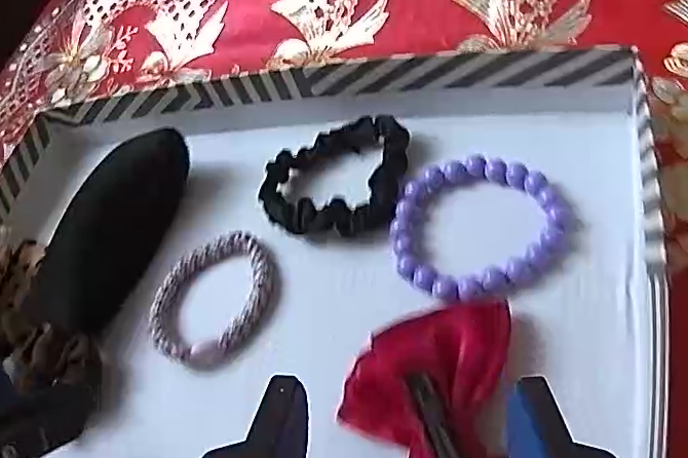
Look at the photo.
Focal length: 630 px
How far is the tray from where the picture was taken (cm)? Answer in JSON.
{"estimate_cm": 25.8}
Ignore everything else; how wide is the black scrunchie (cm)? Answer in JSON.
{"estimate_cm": 6.3}
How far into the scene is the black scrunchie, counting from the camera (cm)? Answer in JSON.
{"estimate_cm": 27.1}
